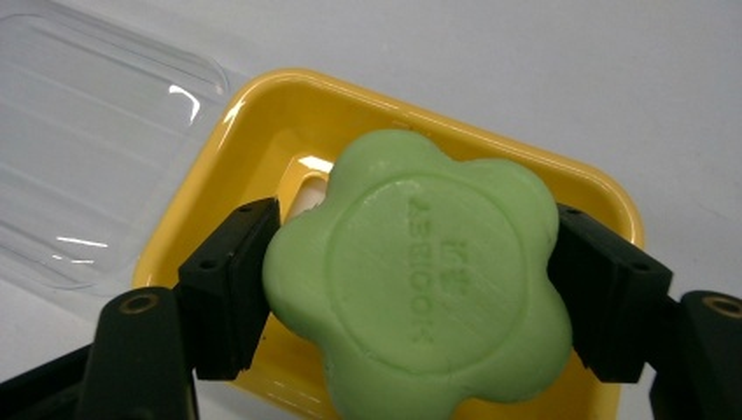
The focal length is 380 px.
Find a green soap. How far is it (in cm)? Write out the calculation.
Pixel: (405, 280)
Edge pixels: (267, 290), (547, 259)
Span in the image = sqrt((547 - 267)**2 + (290 - 259)**2) = 282 px
Physical span ~ 5.2 cm
Depth = focal length * physical span / span in the image = 380 * 5.2 / 282 = 7.0 cm
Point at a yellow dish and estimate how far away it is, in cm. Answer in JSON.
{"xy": [300, 112], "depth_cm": 13.1}
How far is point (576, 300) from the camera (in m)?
0.078
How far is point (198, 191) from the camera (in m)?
0.111
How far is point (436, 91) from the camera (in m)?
0.162
